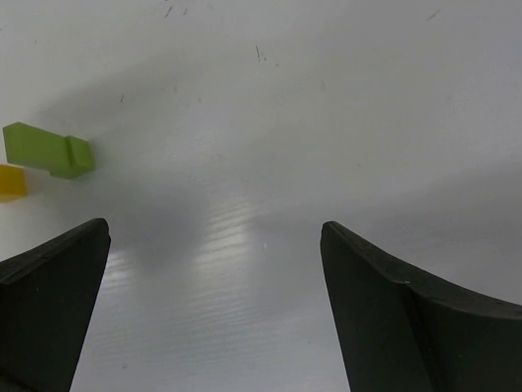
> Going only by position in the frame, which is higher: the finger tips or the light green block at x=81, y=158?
the light green block at x=81, y=158
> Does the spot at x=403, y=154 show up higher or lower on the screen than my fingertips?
higher
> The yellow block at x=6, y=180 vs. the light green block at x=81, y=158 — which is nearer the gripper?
light green block
